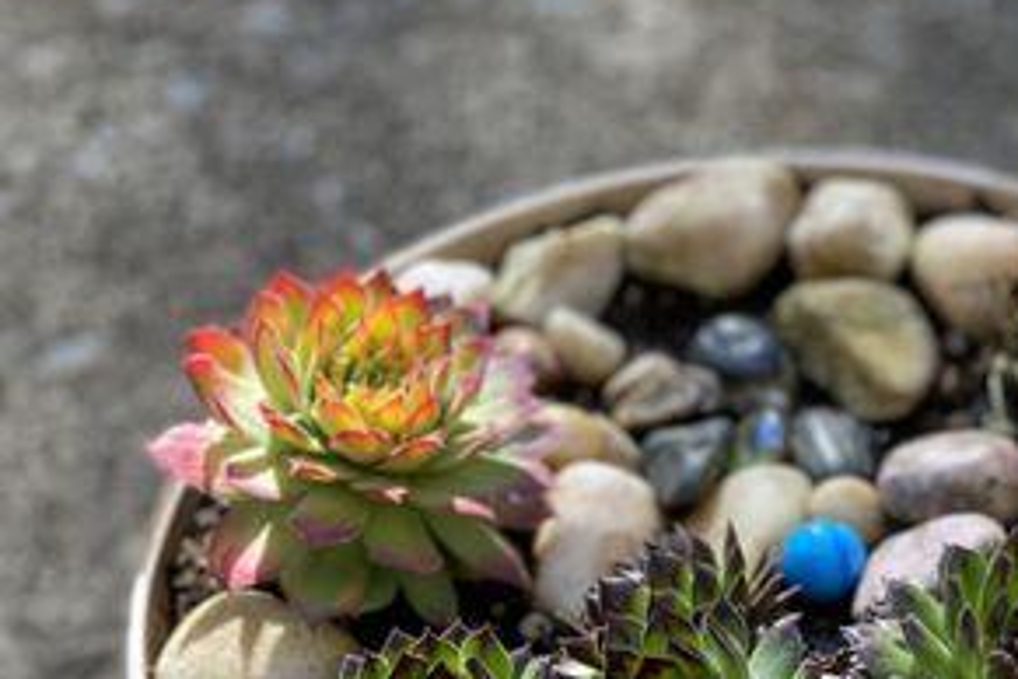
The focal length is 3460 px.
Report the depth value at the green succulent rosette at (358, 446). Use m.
0.85 m.
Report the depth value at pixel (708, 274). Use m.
0.99 m.
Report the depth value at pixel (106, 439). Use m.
1.12 m.
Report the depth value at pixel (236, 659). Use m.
0.87 m.
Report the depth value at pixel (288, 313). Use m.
0.87 m.
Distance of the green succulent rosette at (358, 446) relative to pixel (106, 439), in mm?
299 mm.
